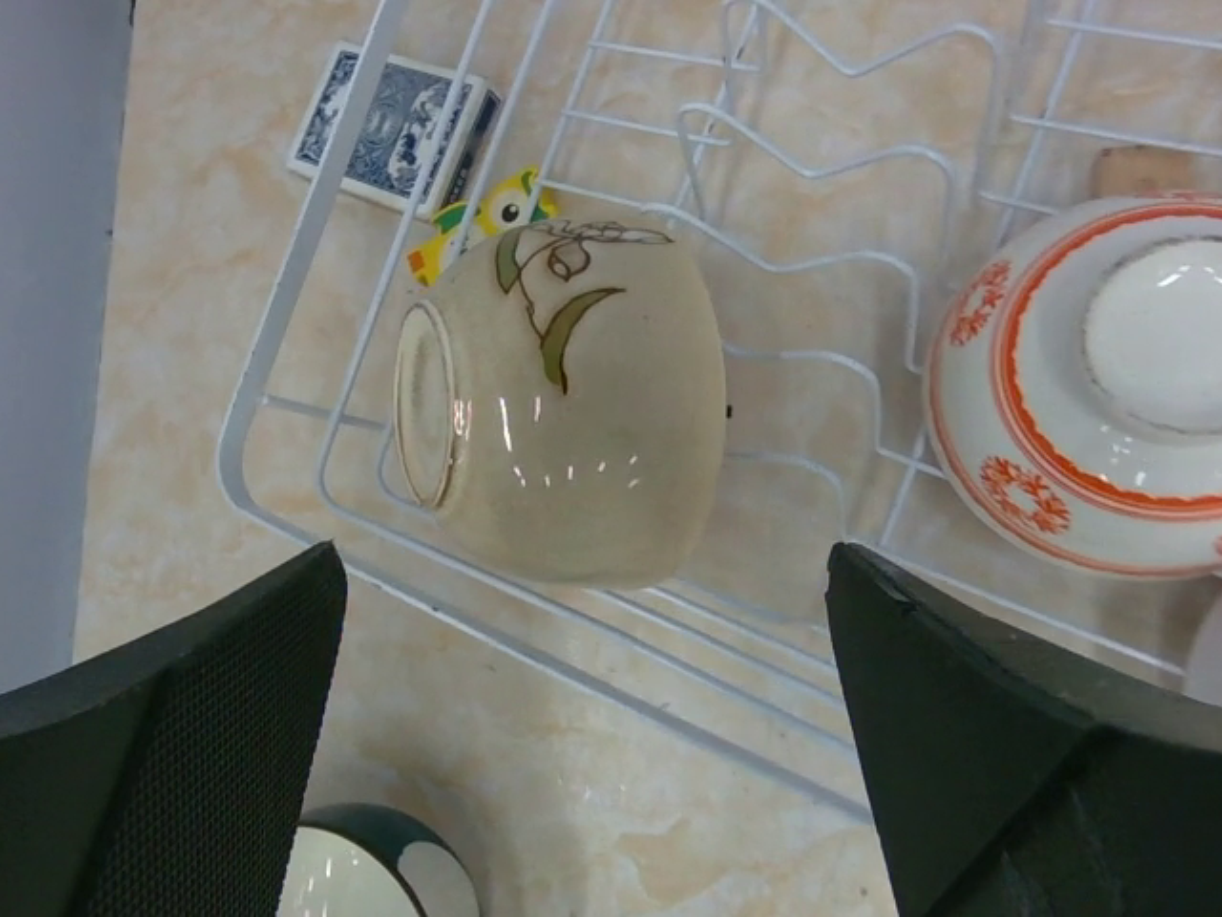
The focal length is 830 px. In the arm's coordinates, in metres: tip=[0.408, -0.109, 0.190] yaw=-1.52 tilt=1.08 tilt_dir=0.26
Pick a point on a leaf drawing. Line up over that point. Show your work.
Leaf drawing: at (552, 344)
Spot straight below the gripper: (749, 584)
Error right in the image ≈ -0.023 m
Error up in the image ≈ 0.054 m
Image right, in the arm's axes = (cos(yaw), sin(yaw)) = (cos(-1.52), sin(-1.52)) = (0.051, -0.999)
Image up, in the arm's axes = (-sin(yaw), cos(yaw)) = (0.999, 0.051)
Move = error right × image right + error up × image up = -0.023 × (0.051, -0.999) + 0.054 × (0.999, 0.051) = (0.053, 0.026) m
Target = tip + move = (0.408, -0.109) + (0.053, 0.026) = (0.461, -0.083) m
Distance to move = √(0.053² + 0.026²) = 0.059 m
Lined up before moving (within 0.02 m)? 0.059 ≥ 0.02, so no
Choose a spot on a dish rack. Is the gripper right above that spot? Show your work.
Dish rack: at (699, 654)
Spot straight below the gripper: (749, 584)
Error right in the image ≈ -0.019 m
Error up in the image ≈ -0.026 m
Image right, in the arm's axes = (cos(yaw), sin(yaw)) = (cos(-1.52), sin(-1.52)) = (0.051, -0.999)
Image up, in the arm's axes = (-sin(yaw), cos(yaw)) = (0.999, 0.051)
Move = error right × image right + error up × image up = -0.019 × (0.051, -0.999) + (-0.026) × (0.999, 0.051) = (-0.027, 0.018) m
Target = tip + move = (0.408, -0.109) + (-0.027, 0.018) = (0.381, -0.091) m
Distance to move = √((-0.027)² + 0.018²) = 0.032 m
Lined up (within 0.02 m)? 0.032 ≥ 0.02, so no
